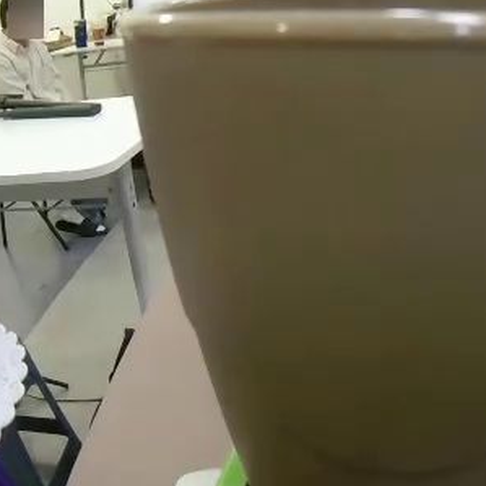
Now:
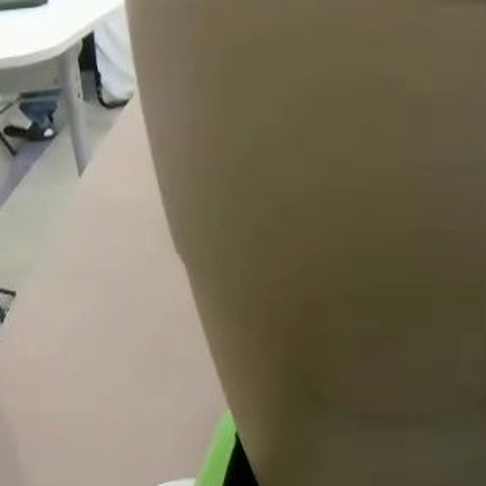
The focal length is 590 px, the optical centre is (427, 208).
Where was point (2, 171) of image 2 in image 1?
[55, 264]
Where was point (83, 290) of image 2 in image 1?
[153, 417]
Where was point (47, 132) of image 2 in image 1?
[100, 228]
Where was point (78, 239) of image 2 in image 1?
[146, 369]
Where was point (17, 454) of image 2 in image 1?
out of view
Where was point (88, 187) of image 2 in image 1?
[152, 318]
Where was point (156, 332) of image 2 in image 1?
[220, 458]
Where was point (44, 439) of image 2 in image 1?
out of view
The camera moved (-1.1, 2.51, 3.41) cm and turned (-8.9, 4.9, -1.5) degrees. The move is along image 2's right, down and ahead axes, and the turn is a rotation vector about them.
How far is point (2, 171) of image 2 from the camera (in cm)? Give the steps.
Match in image 1: (55, 264)
Lens distortion: too large to triangulate
Estimated depth ≈ 206.6 cm
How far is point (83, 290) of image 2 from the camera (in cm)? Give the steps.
Match in image 1: (153, 417)
Lens distortion: too large to triangulate
Estimated depth ≈ 23.5 cm
